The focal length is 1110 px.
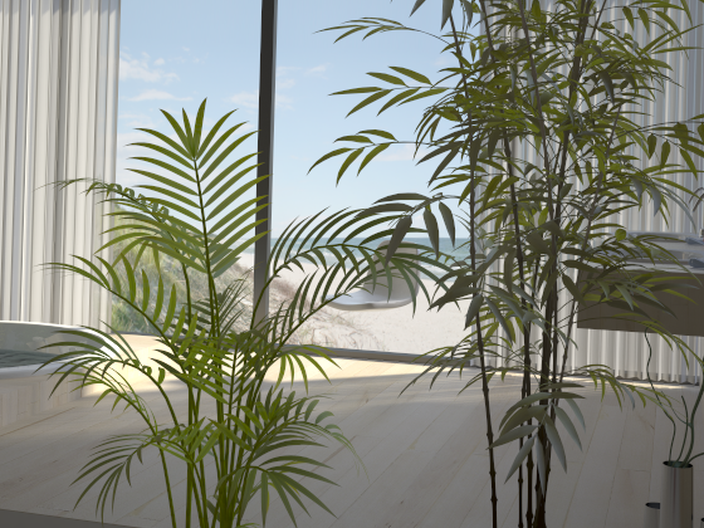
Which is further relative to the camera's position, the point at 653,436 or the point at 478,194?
the point at 478,194

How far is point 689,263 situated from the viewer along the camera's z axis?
10.9 feet

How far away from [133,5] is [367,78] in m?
3.54

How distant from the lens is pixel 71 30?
20.9 feet

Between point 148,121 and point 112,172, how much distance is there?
9.60m

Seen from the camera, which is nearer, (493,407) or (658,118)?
(493,407)

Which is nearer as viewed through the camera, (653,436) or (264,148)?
(653,436)

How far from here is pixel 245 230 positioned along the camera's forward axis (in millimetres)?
2266

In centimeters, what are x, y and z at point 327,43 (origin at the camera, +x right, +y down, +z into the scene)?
(-36, -326, 1622)

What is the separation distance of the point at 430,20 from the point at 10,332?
11250 mm

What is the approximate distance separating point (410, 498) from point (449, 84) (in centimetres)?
1305

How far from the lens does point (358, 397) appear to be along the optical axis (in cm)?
512

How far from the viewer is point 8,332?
19.7 feet

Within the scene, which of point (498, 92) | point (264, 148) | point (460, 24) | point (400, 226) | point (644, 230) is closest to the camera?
point (400, 226)

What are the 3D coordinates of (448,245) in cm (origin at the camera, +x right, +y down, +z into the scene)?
(141, -28, 1636)

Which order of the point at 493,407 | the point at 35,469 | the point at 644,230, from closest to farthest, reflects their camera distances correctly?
the point at 35,469
the point at 493,407
the point at 644,230

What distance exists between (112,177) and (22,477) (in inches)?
117

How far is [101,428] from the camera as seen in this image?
4.40 metres

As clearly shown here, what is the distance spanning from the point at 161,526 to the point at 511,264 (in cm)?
180

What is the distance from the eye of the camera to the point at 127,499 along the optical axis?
138 inches

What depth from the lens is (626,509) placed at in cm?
357

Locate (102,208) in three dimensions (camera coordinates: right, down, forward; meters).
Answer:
(-1.45, -0.33, 6.45)

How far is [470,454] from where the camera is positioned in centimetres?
419
